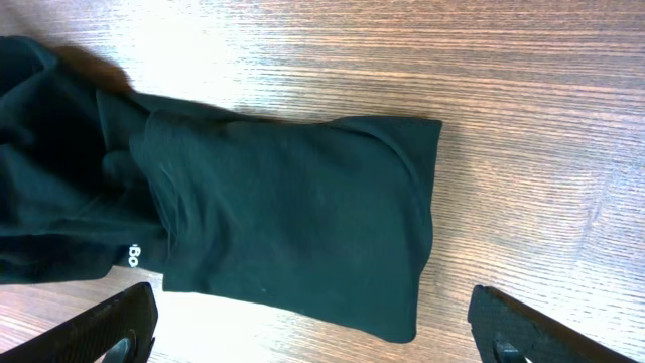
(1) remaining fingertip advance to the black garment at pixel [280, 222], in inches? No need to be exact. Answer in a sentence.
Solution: Depth-wise, along the approach, the black garment lies in front of the fingers by 4 inches.
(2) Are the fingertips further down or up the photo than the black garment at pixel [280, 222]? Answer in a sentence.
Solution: The fingertips are further down in the photo.
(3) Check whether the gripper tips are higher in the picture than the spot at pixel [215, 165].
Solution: No.
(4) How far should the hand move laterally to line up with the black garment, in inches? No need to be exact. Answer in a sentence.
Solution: Lining my fingers up with the black garment takes a sideways move of 1 inch left.
